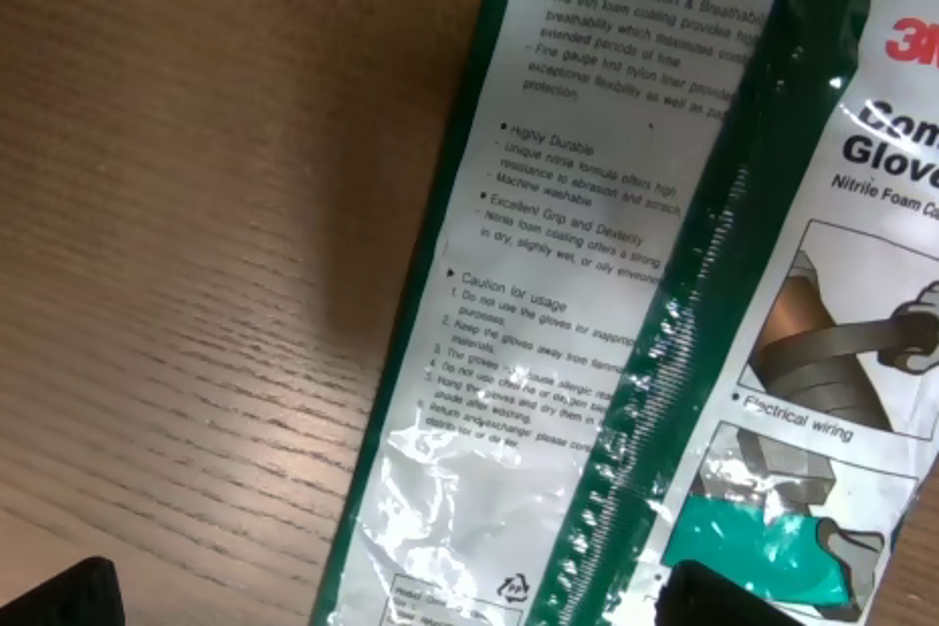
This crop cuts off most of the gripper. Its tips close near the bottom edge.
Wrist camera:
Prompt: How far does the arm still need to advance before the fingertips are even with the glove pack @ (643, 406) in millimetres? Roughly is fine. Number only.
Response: 61

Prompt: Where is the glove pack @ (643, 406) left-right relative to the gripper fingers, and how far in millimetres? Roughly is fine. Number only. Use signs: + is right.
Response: 60

